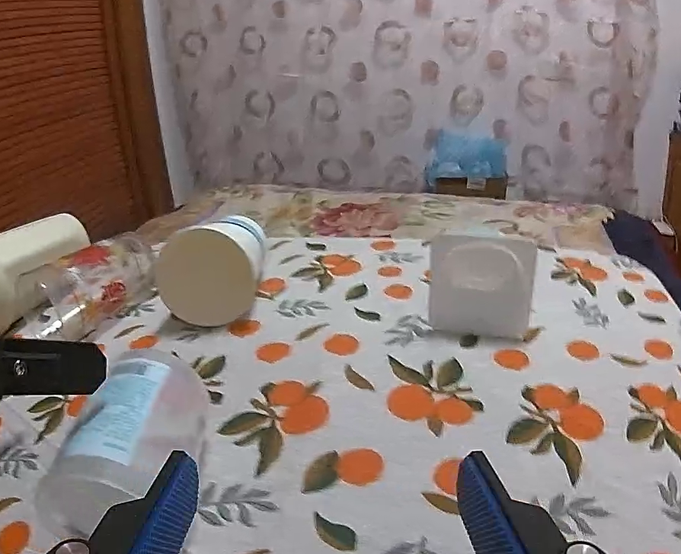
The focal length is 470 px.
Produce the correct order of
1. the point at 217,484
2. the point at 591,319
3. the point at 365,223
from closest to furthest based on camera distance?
the point at 217,484
the point at 591,319
the point at 365,223

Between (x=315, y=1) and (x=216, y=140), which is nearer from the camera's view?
(x=315, y=1)

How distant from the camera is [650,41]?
1.55 m

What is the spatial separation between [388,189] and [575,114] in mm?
959

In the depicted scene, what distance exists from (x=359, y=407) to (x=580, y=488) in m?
0.12

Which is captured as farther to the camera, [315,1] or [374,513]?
[315,1]

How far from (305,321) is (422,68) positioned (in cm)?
194.0

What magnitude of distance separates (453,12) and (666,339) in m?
1.98

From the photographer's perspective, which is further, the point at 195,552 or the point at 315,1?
the point at 315,1

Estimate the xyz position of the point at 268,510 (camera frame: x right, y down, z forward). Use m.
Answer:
(-0.029, 0.095, 0.173)

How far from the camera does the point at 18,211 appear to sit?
0.93 m

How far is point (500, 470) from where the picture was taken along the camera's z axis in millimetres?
183

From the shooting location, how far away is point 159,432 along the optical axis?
15.4 cm

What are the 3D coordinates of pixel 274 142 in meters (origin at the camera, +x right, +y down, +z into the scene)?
(-0.317, -0.665, 2.236)

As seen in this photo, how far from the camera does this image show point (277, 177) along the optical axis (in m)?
2.31

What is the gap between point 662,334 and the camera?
262 mm

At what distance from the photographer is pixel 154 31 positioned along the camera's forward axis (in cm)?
203.6

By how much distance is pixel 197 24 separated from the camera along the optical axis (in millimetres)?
2026

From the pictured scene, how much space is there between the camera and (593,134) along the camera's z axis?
1813mm

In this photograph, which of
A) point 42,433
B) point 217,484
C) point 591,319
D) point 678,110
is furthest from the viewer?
point 678,110

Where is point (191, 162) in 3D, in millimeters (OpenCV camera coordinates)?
(-781, -624, 2368)

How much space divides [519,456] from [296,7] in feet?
7.23

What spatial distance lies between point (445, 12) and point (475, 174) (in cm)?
75.2
